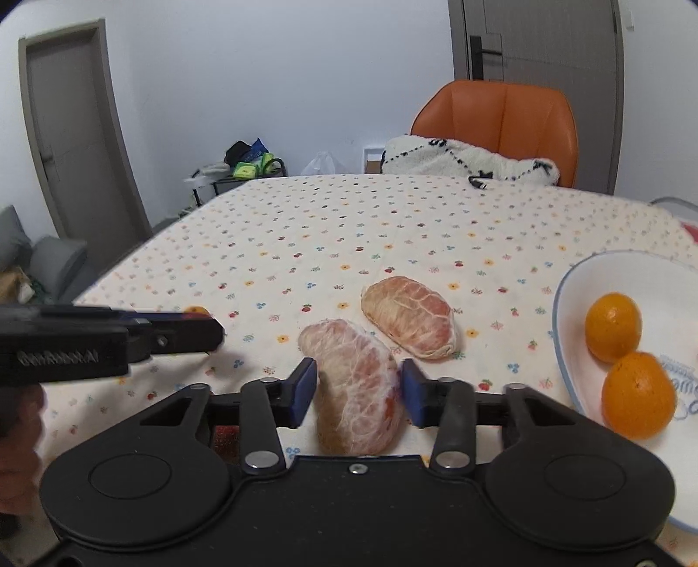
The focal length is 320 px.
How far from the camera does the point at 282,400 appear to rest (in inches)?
3.72

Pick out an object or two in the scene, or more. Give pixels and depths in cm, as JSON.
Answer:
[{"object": "peeled pomelo segment", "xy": [356, 384], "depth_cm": 12.6}, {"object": "white bowl", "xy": [567, 305], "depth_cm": 15.0}]

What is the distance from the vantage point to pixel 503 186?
1.324ft

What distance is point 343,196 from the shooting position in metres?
0.413

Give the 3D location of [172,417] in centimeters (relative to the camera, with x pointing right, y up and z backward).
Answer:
(-5.1, -3.5, -7.4)

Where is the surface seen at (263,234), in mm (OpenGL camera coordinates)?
(-104, 59, -345)

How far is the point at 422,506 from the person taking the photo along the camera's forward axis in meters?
0.045

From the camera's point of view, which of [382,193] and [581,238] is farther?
[382,193]

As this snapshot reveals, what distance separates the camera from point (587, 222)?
0.298 m

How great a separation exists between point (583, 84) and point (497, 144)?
943 millimetres

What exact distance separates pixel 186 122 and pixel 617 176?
106.10 inches

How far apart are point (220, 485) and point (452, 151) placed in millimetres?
831

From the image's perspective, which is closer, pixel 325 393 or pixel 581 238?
pixel 325 393

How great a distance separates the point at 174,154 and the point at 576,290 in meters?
2.640

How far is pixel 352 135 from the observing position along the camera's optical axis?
64.39 inches

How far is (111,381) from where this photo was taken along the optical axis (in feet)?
0.592

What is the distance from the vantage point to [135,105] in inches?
73.25

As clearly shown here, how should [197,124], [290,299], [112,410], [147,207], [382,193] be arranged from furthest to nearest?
[147,207]
[197,124]
[382,193]
[290,299]
[112,410]
